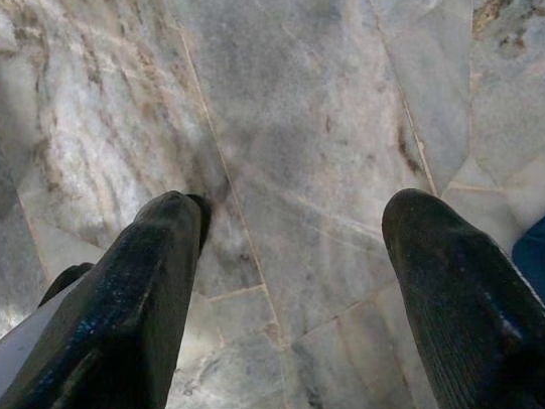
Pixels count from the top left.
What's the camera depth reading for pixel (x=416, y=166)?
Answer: 67.0 cm
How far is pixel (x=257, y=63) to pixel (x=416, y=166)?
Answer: 30.6 cm
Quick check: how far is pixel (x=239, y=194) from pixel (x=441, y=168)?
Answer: 33.7 cm
